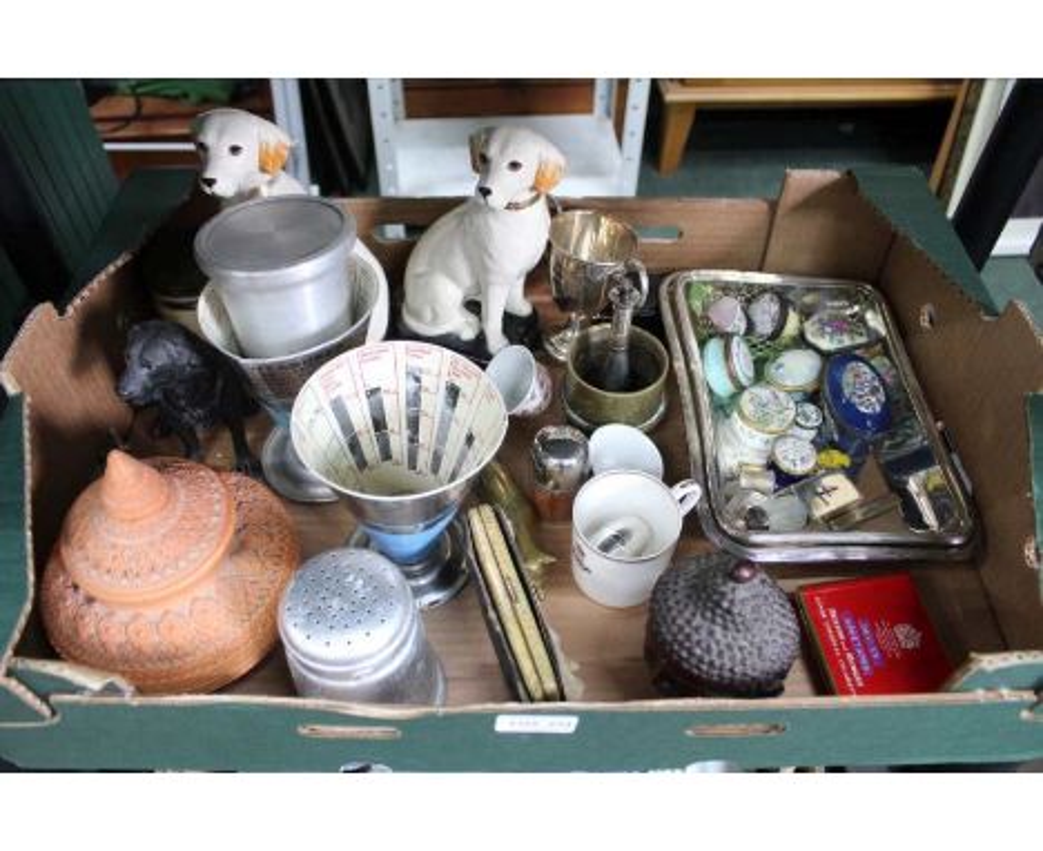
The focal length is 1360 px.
The span of the terracotta lidded jar at (170, 575) from edge to edge is 13.9 cm.
The true width of the pewter lidded canister at (357, 633) is 7.8 cm.
Size-wise, of the white and brown dog figurine at (484, 241) and the metal canister lid at (273, 237), the bigger one is the white and brown dog figurine.
Side to side, the width of the silver tray at (812, 535) is about 16.3 cm.
Between the pewter lidded canister at (357, 633) and the white and brown dog figurine at (484, 241), the object deeper in the scene is the white and brown dog figurine.
